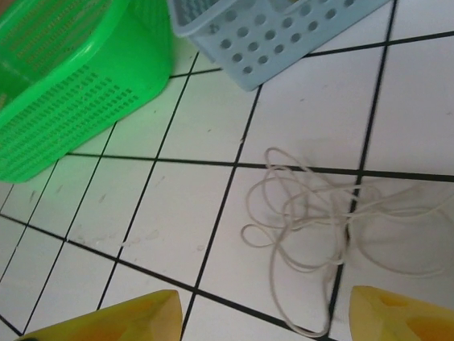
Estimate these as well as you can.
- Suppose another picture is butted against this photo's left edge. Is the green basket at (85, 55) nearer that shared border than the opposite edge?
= yes
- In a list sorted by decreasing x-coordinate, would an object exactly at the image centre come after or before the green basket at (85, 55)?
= before
